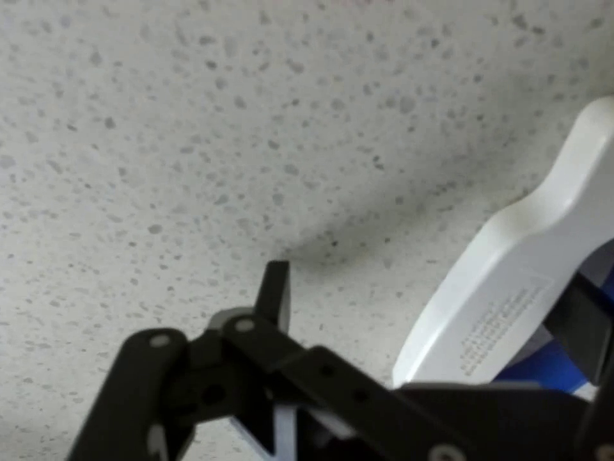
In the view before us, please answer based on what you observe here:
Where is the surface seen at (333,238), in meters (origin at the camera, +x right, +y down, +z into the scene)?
(0.009, 0.003, 0.152)

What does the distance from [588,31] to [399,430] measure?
0.345 feet

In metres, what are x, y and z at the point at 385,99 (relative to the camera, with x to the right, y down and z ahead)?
(0.021, -0.035, 0.124)

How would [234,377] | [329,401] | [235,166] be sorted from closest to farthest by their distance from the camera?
[329,401]
[234,377]
[235,166]

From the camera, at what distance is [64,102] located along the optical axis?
0.414 ft

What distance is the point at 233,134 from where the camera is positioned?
13.1cm

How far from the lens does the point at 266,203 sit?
0.472 ft

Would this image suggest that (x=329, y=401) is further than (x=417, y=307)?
No

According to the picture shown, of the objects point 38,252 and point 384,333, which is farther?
point 384,333

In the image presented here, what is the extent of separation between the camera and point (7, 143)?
133 millimetres

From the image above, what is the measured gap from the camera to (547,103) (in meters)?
0.124

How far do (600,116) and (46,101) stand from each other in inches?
5.71

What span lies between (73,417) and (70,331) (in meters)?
0.057

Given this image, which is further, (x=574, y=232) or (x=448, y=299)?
(x=448, y=299)

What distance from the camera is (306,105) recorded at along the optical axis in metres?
0.126

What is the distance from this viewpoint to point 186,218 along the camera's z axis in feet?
0.485

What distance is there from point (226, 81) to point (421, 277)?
3.57 inches

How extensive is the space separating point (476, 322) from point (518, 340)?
0.056ft

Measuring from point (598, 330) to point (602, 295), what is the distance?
0.011 meters

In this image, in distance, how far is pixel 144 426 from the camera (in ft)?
0.275

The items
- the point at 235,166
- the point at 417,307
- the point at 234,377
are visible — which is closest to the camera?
the point at 234,377

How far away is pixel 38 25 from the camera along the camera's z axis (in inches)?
4.53

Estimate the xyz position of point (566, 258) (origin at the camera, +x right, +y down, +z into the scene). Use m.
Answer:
(0.077, 0.008, 0.136)
